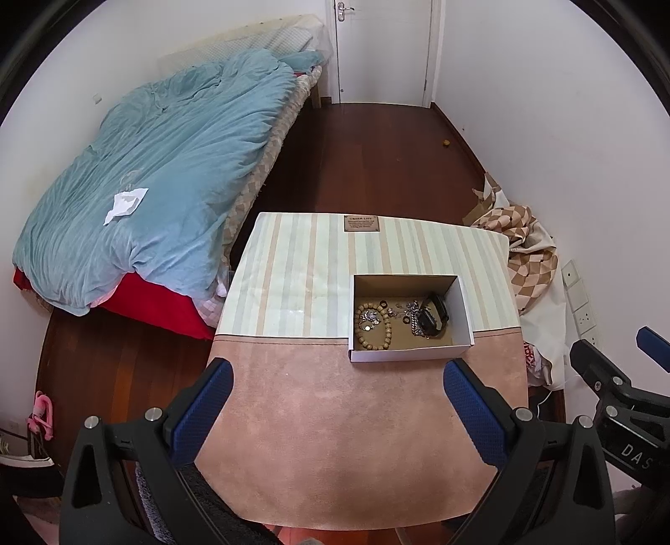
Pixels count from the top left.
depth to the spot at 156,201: 402 millimeters
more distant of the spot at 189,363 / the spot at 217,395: The spot at 189,363
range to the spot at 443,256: 489 millimeters
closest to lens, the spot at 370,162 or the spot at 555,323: The spot at 555,323
